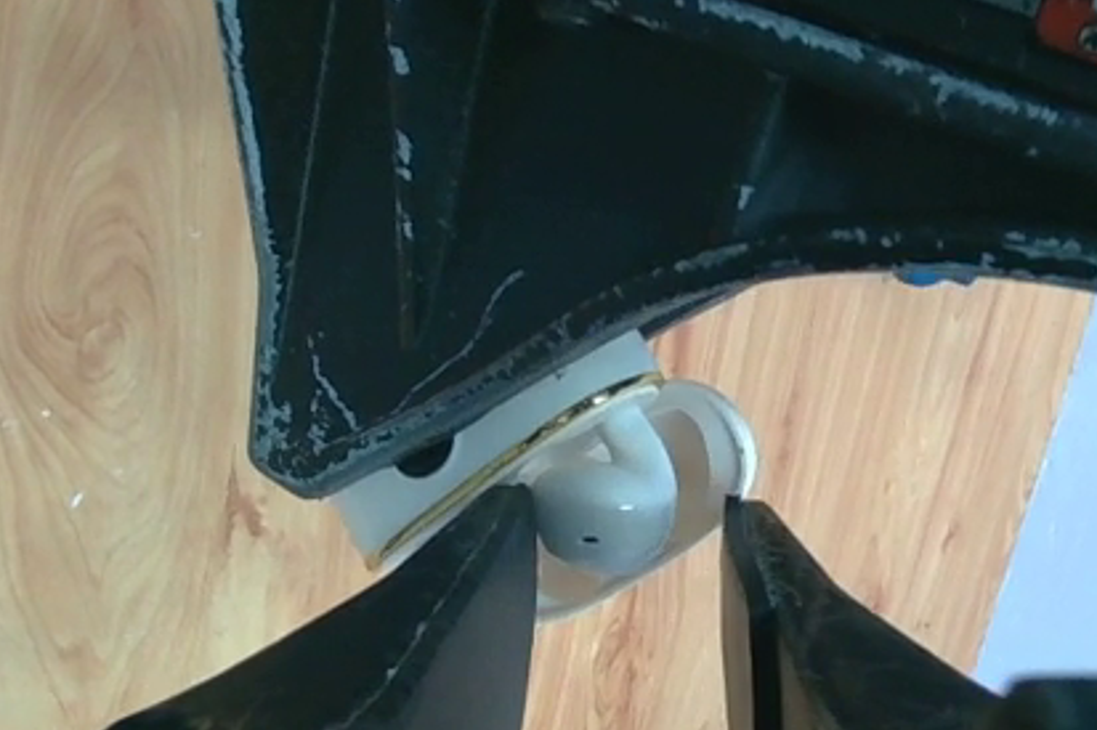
### Determine whether the white earbud seen at (606, 500) is narrower than 30 mm. Return JSON.
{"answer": true}

### What's the distance from my viewpoint to the white earbud seen at (606, 500)? Give it in millimetres. Return JSON.
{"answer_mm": 143}

